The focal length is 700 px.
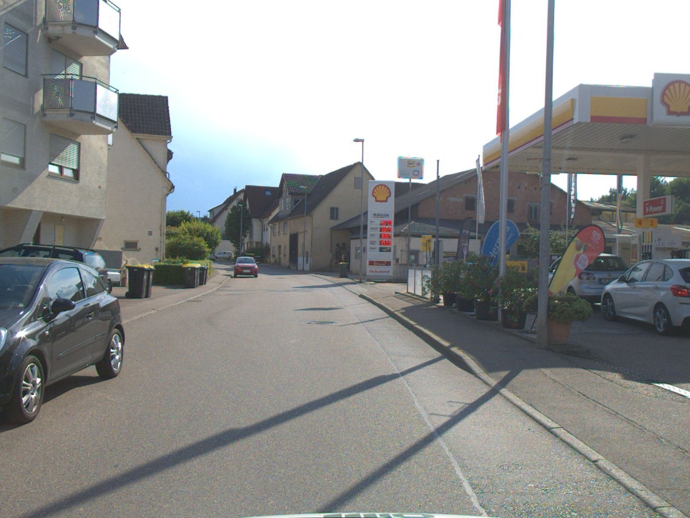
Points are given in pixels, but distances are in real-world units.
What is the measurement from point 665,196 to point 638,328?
5.90 metres

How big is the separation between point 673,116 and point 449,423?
13240 mm

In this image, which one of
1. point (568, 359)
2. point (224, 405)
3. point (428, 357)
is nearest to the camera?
point (224, 405)

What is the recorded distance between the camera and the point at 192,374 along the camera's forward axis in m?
9.26

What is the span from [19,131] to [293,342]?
14.1m

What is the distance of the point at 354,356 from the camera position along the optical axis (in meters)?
11.1

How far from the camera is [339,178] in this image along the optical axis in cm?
7393

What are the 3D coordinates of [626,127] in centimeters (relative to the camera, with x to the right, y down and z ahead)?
(743, -329, 1837)

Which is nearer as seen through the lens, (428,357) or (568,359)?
(568,359)

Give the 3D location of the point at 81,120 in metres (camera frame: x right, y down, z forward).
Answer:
(-8.74, -4.37, 23.03)

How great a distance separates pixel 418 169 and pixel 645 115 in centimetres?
1183

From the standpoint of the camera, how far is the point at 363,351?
11.7 m

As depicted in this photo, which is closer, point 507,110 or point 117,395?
point 117,395

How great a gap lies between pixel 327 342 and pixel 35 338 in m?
6.83

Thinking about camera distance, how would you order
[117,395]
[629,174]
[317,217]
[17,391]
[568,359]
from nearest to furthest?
[17,391] → [117,395] → [568,359] → [629,174] → [317,217]

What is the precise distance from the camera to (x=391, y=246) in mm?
44854

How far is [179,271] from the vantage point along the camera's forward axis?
120 ft

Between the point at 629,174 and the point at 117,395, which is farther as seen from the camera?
the point at 629,174

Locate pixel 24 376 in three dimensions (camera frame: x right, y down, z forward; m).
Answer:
(-2.88, 1.00, 6.25)

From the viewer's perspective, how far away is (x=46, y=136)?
915 inches

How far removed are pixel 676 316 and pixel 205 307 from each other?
512 inches

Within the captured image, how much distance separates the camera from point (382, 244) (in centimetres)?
4487

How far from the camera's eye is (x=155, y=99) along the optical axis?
40.5m
